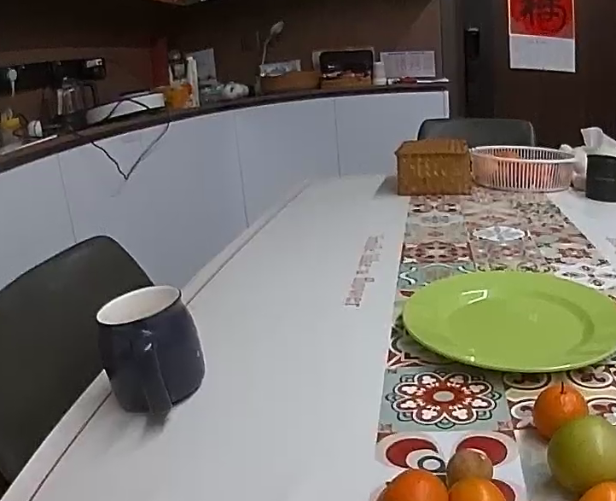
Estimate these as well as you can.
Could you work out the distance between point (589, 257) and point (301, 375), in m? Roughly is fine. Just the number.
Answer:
0.47
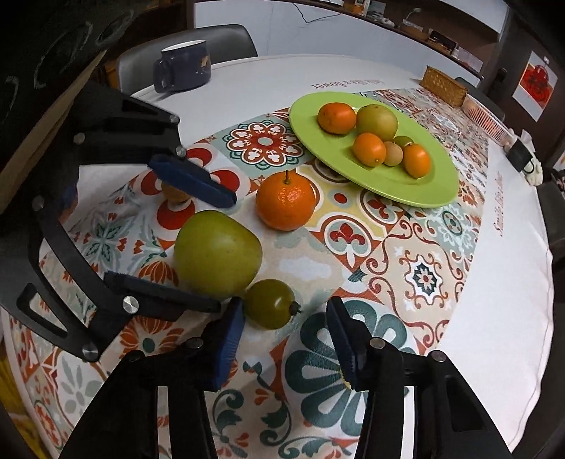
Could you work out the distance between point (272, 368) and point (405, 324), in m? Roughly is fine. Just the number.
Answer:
0.10
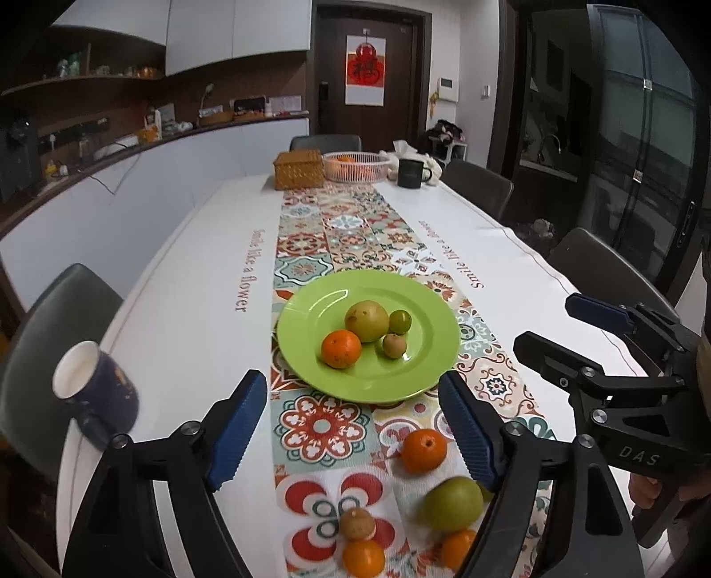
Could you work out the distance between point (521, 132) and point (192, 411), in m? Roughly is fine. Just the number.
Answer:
2.21
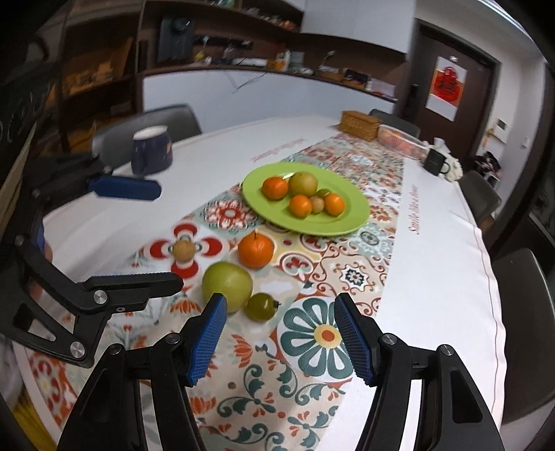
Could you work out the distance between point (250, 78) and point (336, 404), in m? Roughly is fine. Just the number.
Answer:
1.61
